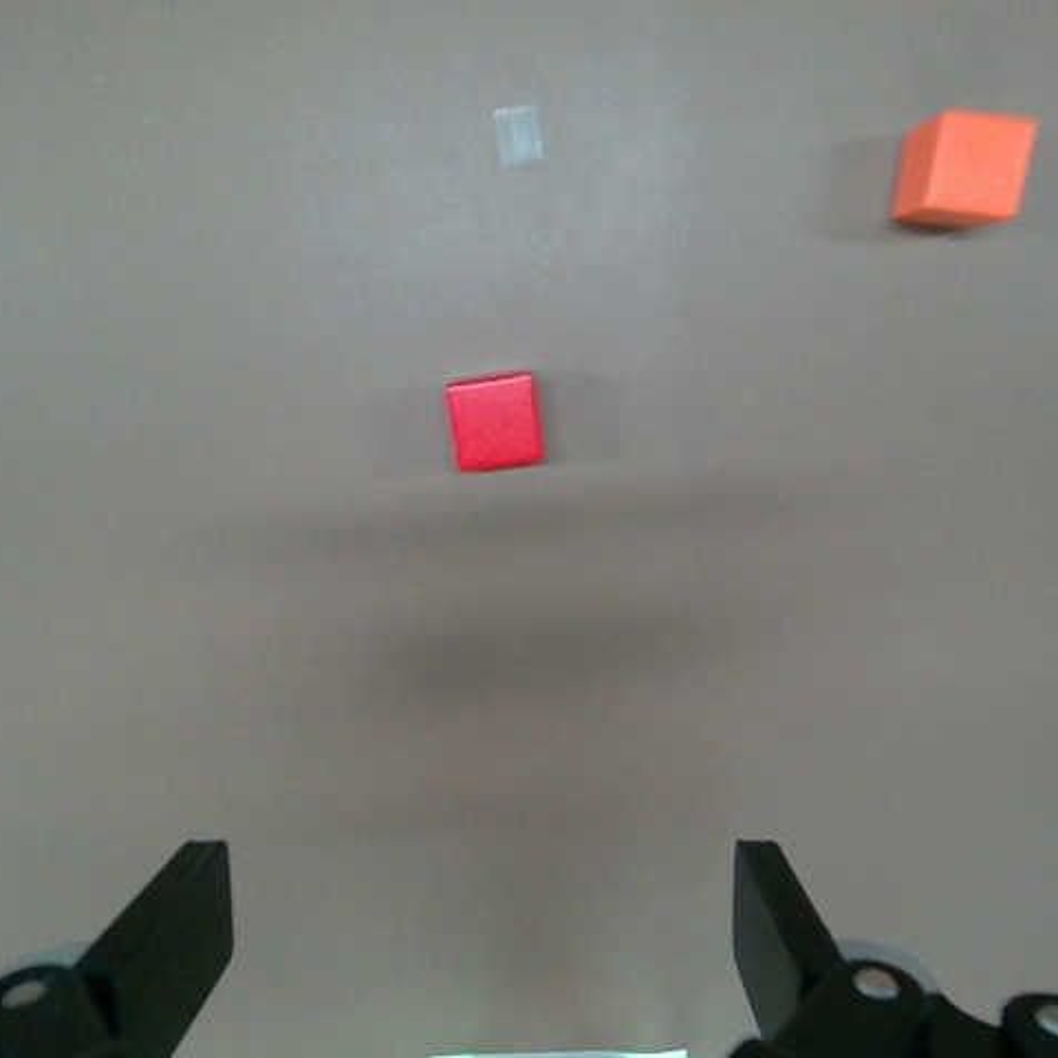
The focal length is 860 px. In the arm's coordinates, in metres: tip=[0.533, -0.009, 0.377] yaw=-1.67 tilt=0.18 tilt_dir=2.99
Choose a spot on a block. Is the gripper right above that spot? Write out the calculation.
Block: pixel (964, 164)
Where the gripper would land: (526, 477)
Error right in the image: about 0.235 m
Error up in the image: about 0.172 m
Image right, in the arm's axes = (cos(yaw), sin(yaw)) = (cos(-1.67), sin(-1.67)) = (-0.099, -0.995)
Image up, in the arm's axes = (-sin(yaw), cos(yaw)) = (0.995, -0.099)
Move = error right * image right + error up * image up = 0.235 * (-0.099, -0.995) + 0.172 * (0.995, -0.099) = (0.148, -0.251) m
Target = tip + move = (0.533, -0.009) + (0.148, -0.251) = (0.681, -0.260) m
Distance to move = sqrt(0.148^2 + (-0.251)^2) = 0.291 m
Lined up (within 0.02 m)? 0.291 >= 0.02, so no
